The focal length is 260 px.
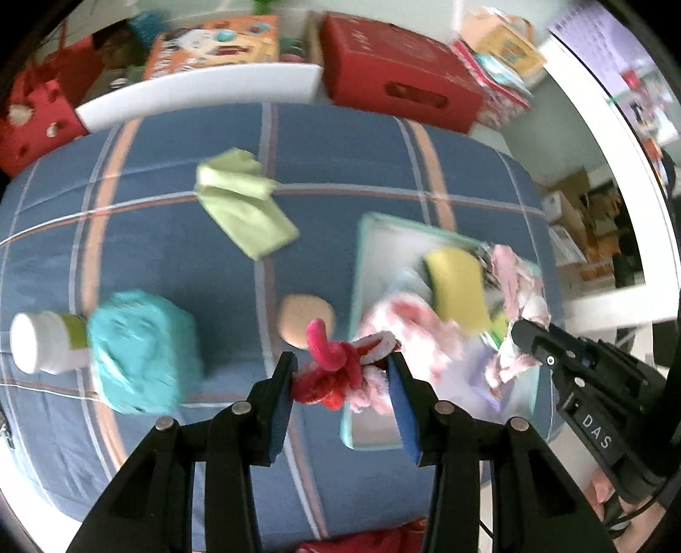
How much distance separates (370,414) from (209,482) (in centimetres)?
22.5

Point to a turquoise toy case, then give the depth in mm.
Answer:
[140,344], 132 mm

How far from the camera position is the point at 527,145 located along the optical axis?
836mm

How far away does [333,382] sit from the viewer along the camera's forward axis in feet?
0.35

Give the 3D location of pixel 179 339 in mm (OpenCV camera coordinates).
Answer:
(-112, 32, 157)

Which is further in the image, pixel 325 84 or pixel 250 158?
pixel 325 84

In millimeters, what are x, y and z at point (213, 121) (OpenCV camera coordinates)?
(-163, -223, 256)

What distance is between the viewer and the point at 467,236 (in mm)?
319

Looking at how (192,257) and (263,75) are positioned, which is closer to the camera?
(192,257)

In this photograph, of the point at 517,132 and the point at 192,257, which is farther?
the point at 517,132

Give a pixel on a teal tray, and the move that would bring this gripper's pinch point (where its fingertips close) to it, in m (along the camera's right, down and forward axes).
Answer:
(361,238), offset (0.022, -0.087, 0.118)

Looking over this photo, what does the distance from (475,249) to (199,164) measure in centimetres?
34.3

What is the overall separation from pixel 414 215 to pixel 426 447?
28.3cm

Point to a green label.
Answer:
(75, 331)

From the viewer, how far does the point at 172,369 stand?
0.459ft

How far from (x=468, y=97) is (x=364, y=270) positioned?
1.539ft

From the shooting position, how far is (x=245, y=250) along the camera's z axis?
0.24 meters

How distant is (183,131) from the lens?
0.24 meters

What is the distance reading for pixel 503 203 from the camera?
35.9 cm

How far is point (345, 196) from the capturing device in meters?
0.28

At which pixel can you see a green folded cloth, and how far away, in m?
[244, 208], 0.238 m

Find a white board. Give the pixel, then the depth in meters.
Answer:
(200, 91), 0.254 meters
